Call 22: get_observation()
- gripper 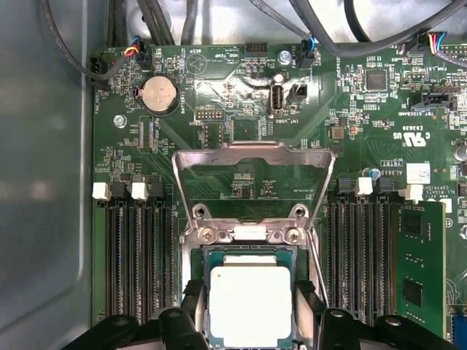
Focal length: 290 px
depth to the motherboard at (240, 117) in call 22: 6 inches
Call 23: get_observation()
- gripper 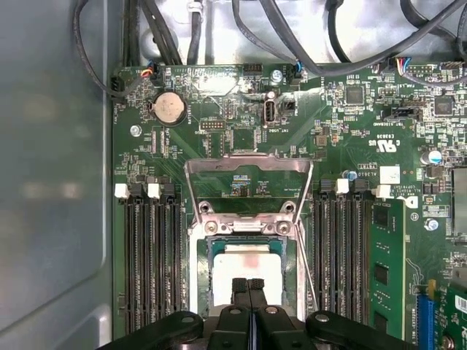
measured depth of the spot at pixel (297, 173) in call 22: 6 inches
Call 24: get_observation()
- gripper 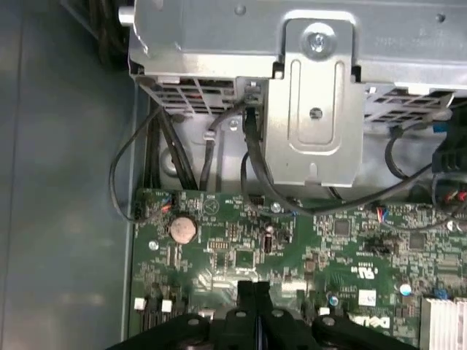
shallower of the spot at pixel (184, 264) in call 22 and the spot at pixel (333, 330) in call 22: the spot at pixel (333, 330) in call 22
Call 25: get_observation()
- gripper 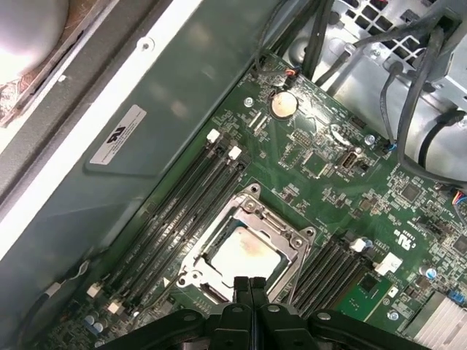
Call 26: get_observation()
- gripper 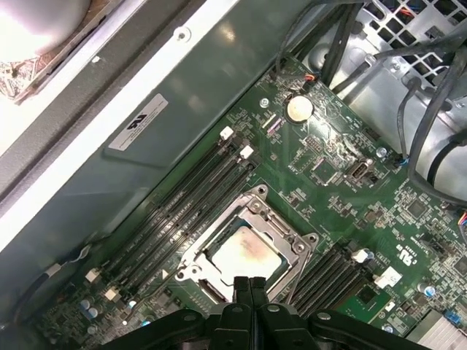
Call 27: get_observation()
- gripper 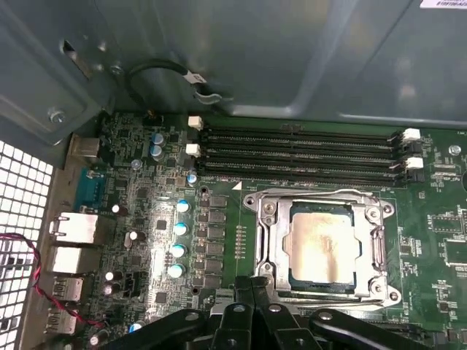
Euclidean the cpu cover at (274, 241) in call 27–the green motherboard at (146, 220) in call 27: 3 inches
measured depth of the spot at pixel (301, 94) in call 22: 6 inches
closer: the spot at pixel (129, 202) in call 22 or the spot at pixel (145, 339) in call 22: the spot at pixel (145, 339) in call 22
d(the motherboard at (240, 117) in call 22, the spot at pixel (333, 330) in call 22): 4 inches
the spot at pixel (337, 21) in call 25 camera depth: 10 inches
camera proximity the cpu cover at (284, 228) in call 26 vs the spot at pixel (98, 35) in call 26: the cpu cover at (284, 228) in call 26
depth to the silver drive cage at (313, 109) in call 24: 6 inches
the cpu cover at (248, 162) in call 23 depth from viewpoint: 7 inches
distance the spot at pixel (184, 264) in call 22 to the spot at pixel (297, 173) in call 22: 3 inches
